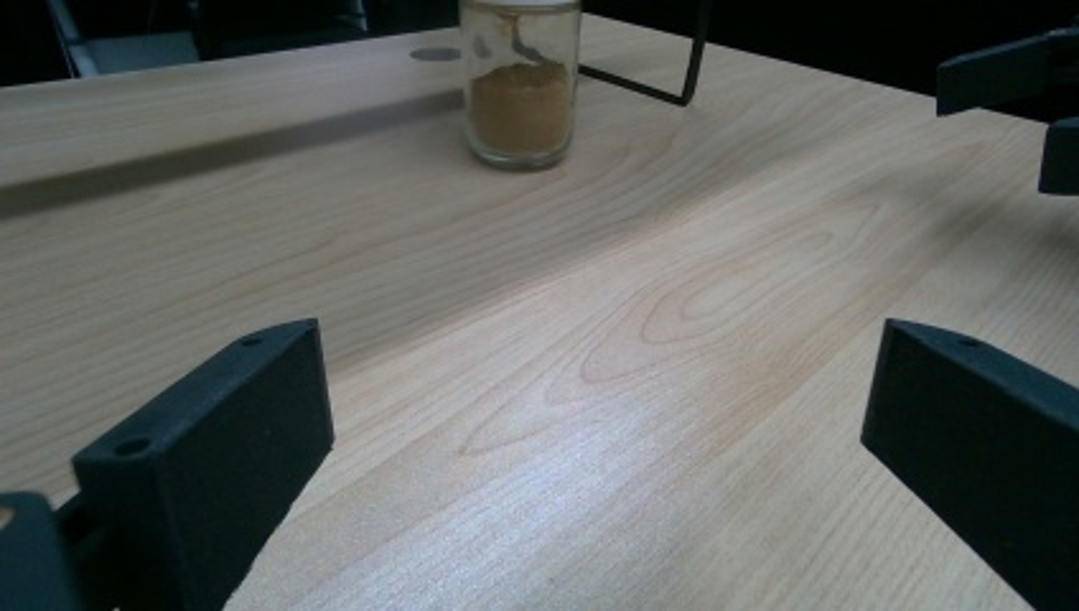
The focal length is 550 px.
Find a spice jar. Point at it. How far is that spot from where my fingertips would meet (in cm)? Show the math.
Where the fingertips would meet: pixel (586, 342), depth: about 11.4 cm
Spice jar: pixel (517, 82), depth: about 21.6 cm
Forward = object depth - fingertip depth = 21.6 - 11.4 = 10.2 cm
Right of the fingertips: about -1.8 cm
Down from the fingertips: about -9.5 cm
Distance = sqrt(forward^2 + right^2 + down^2) = sqrt(10.2^2 + (-1.8)^2 + (-9.5)^2) = 14.1 cm
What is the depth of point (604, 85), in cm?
34.7
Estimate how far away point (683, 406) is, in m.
0.131
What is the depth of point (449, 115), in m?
0.297
